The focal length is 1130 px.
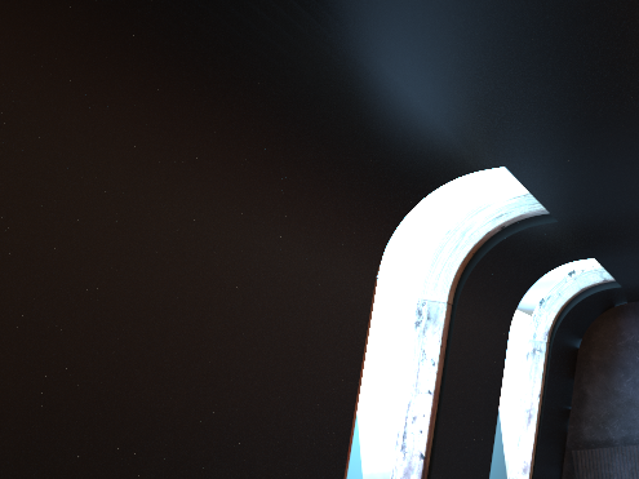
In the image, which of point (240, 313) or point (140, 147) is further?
point (240, 313)

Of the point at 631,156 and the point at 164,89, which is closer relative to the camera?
the point at 164,89

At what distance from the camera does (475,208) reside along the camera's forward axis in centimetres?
644

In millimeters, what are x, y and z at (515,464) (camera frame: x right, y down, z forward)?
(1619, 1842, 9413)

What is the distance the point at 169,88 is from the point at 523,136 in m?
1.88

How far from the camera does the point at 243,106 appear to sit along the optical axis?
3.46 metres

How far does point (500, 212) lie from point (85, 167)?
3815mm

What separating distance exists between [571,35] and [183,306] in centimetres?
146

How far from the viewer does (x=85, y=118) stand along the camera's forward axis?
2875 millimetres

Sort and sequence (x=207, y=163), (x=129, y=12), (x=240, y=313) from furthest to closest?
1. (x=240, y=313)
2. (x=207, y=163)
3. (x=129, y=12)

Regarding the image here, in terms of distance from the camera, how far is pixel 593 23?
132 inches

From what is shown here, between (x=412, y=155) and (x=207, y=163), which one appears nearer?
(x=207, y=163)

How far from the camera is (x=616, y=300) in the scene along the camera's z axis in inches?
411

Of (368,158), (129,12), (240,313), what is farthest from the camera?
(368,158)

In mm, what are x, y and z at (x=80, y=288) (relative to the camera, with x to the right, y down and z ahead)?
(-618, 125, 2981)

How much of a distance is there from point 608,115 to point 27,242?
246cm

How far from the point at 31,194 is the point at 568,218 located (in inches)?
163

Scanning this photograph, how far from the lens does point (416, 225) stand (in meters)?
8.81

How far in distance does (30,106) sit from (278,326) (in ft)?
5.66

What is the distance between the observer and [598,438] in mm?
10795

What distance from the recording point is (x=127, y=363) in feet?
10.6

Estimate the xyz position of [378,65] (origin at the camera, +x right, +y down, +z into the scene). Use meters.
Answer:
(0.19, -0.56, 3.58)

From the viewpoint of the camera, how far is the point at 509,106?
4.12 meters
